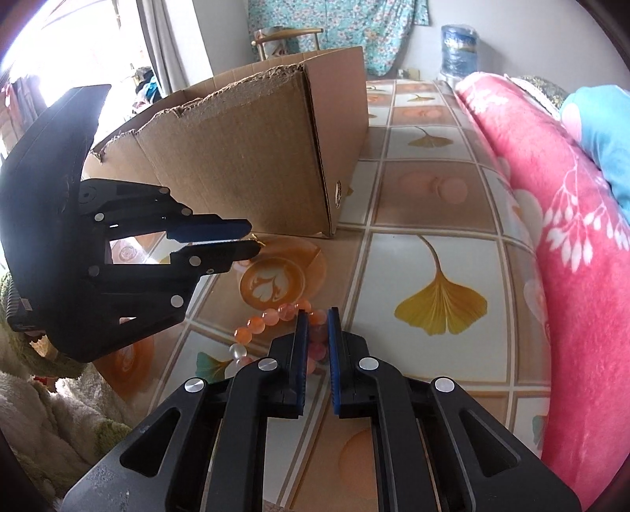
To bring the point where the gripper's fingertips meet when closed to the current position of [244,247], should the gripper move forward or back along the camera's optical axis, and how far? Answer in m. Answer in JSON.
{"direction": "forward", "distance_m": 0.021}

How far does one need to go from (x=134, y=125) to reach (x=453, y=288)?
1.321 ft

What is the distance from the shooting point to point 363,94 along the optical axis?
215 mm

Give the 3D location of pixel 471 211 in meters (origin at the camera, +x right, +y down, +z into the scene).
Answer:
(0.110, -0.035, 0.152)

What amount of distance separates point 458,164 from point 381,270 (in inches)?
5.64

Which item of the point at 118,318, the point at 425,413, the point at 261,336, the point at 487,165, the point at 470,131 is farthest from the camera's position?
the point at 470,131

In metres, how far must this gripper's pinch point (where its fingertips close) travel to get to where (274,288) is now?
0.04

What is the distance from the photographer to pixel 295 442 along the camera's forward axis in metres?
0.09

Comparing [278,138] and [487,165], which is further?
[487,165]

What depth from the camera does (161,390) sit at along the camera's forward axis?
110 millimetres

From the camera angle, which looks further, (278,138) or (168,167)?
(168,167)

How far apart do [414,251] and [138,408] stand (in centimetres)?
21.0

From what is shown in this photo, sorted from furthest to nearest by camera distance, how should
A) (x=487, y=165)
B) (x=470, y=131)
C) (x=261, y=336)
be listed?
(x=470, y=131) → (x=487, y=165) → (x=261, y=336)

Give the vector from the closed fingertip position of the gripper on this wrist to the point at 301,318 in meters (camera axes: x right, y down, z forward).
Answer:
(-0.011, -0.010, -0.021)

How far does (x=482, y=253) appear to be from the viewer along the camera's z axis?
12.9cm

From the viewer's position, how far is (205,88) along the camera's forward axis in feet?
0.91

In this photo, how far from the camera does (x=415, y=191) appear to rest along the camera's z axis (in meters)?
0.18

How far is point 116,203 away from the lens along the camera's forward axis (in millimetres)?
112

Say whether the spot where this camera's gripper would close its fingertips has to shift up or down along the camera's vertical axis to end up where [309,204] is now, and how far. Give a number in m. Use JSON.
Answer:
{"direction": "up", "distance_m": 0.070}

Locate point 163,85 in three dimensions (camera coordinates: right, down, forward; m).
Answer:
(-1.081, -1.188, 1.054)

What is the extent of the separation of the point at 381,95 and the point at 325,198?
1.289ft

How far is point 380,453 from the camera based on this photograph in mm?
46

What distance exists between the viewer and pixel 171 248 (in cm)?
19.0

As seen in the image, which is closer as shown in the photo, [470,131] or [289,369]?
[289,369]

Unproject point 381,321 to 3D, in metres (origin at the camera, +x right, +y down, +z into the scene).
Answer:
(0.031, 0.032, 0.122)

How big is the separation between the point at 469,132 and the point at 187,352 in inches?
14.12

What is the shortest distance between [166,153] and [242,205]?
2.73 inches
